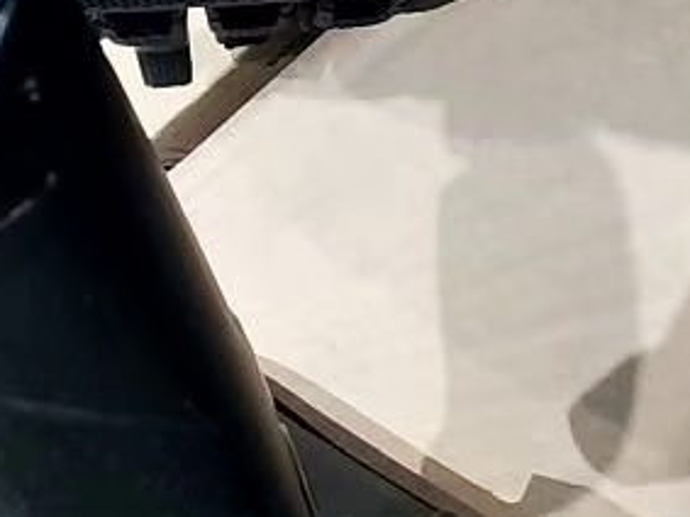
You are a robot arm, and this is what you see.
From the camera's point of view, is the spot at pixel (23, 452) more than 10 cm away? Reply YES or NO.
NO
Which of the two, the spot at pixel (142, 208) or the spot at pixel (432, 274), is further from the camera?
The spot at pixel (432, 274)
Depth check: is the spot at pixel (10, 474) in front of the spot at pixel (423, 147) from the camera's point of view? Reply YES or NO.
YES
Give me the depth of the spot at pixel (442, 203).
14.1 cm
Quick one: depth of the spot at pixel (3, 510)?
6.1 cm
